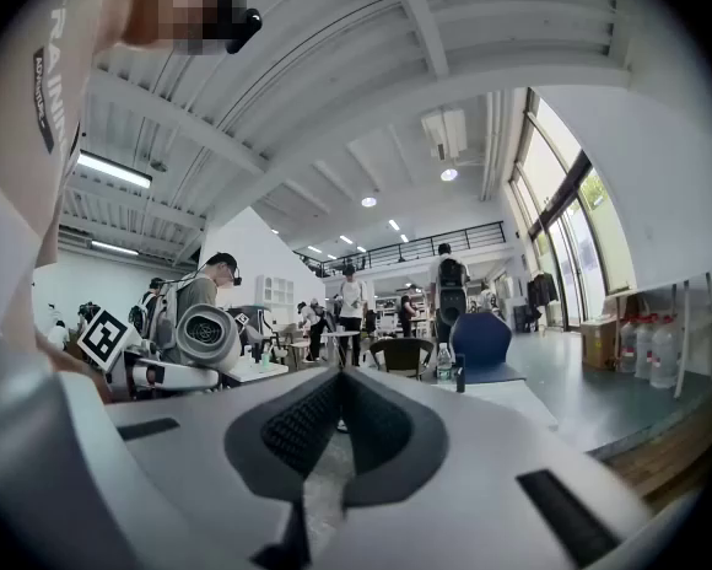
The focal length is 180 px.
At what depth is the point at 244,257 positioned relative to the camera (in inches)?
139.02

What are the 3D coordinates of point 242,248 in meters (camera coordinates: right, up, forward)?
(-2.408, 0.755, 3.483)

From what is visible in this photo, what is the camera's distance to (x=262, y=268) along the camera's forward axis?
3990 mm

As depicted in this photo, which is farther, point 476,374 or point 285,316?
point 285,316

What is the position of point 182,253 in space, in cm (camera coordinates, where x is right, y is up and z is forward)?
(-399.0, 67.9, 322.9)

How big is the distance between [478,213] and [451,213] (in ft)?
3.10

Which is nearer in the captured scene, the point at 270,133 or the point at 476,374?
the point at 476,374

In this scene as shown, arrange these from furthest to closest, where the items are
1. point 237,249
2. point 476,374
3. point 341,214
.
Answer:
point 341,214 → point 237,249 → point 476,374

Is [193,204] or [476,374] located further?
[193,204]

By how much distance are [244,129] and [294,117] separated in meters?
0.51

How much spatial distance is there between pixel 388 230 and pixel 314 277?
11.266 feet

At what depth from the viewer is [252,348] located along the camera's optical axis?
1457 mm

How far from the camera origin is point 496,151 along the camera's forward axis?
3.47 metres

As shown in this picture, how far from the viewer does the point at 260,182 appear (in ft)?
5.68

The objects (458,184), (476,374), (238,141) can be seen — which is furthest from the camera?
(458,184)

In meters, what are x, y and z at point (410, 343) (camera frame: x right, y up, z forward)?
(0.401, -0.429, 1.313)

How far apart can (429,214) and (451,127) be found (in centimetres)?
314.9

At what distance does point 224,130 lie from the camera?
1.20 m

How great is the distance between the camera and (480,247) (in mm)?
5404

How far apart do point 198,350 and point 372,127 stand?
1.77 m

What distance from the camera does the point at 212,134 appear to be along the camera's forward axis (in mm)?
1114

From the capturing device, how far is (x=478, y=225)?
5520 mm

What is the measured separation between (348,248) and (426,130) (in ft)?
17.42
